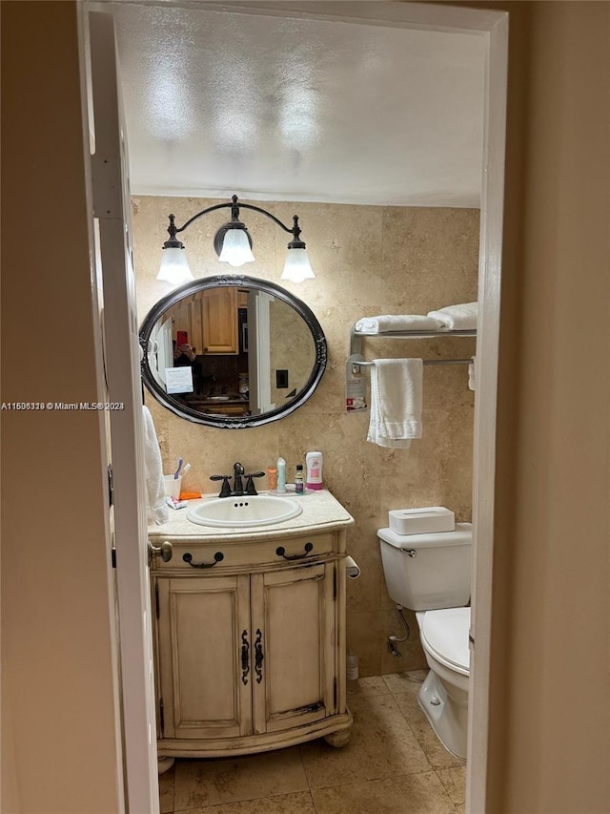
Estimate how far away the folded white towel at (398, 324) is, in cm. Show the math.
Edge pixels: (354, 326), (440, 322)
Real span ~ 36.7 cm
Span in pixels = sqrt((440 - 354)**2 + (326 - 322)**2) = 86 px
Focal length ~ 560 px
Depth = focal length * real span / span in pixels = 560 * 36.7 / 86 = 239.0 cm
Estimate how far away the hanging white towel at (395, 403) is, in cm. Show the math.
Edge pixels: (396, 358), (394, 448)
Real span ~ 39.3 cm
Span in pixels = sqrt((396 - 394)**2 + (448 - 358)**2) = 90 px
Depth = focal length * real span / span in pixels = 560 * 39.3 / 90 = 244.5 cm
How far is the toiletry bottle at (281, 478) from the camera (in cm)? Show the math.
Edge pixels: (281, 457), (281, 494)
Real span ~ 16.0 cm
Span in pixels = 494 - 457 = 37 px
Depth = focal length * real span / span in pixels = 560 * 16.0 / 37 = 242.2 cm
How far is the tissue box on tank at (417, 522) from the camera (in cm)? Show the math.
Edge pixels: (388, 524), (455, 518)
Real span ~ 30.6 cm
Span in pixels = sqrt((455 - 388)**2 + (524 - 518)**2) = 67 px
Depth = focal length * real span / span in pixels = 560 * 30.6 / 67 = 255.8 cm
